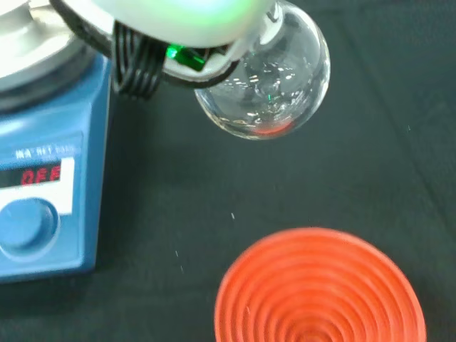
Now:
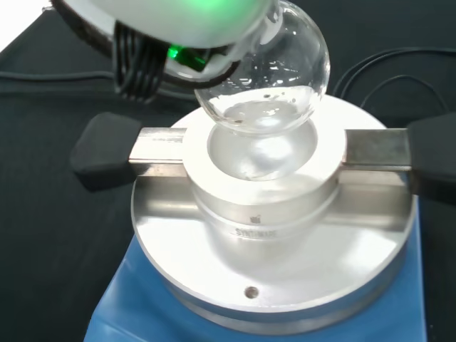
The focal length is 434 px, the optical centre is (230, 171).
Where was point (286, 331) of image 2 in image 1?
[12, 102]
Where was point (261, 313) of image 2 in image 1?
out of view
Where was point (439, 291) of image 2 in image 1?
[146, 108]
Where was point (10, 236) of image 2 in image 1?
out of view
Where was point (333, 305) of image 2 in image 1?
[31, 73]
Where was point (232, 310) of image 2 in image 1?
out of view
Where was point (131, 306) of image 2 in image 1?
out of view
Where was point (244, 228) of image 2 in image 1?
out of view
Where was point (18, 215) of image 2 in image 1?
out of view
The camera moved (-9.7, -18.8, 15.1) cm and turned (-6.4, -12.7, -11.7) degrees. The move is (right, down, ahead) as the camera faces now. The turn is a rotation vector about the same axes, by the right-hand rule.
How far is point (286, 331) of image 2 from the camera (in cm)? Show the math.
In image 1: (12, 102)
Lens distortion: small
Corrected for the turn = (12, 102) rotated by (6.4, 12.7, 11.7) degrees = (139, 27)
Disparity in y = 27 − 331 = -304 px
Pixels from centre = 27 − 171 = -144 px
Depth = (focal length × move down − pixels from centre × move ahead) ÷ disparity = (434 × (-18.8) − (-144) × 15.1) ÷ (-304) = (-8159.2 − (-2174.4)) ÷ (-304) = -5984.8 ÷ (-304) = 19.7 cm
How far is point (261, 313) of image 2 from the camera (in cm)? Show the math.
In image 1: out of view, so can't triangulate
Depth ≈ 18.3 cm
